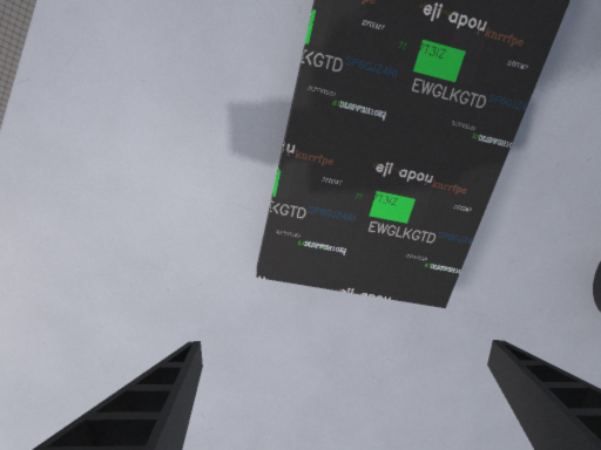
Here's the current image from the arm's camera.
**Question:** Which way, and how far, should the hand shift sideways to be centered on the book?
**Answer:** 4.3 centimetres to the right

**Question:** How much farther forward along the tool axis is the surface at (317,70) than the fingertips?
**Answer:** Roughly 11.7 centimetres

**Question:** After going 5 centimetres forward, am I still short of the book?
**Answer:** Yes

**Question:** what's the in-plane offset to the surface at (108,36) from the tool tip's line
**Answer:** 10.7 centimetres to the left and 9.7 centimetres up

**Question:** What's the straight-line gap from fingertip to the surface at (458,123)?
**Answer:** Roughly 15.3 centimetres

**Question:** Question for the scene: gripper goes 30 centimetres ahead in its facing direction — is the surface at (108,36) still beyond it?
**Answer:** No

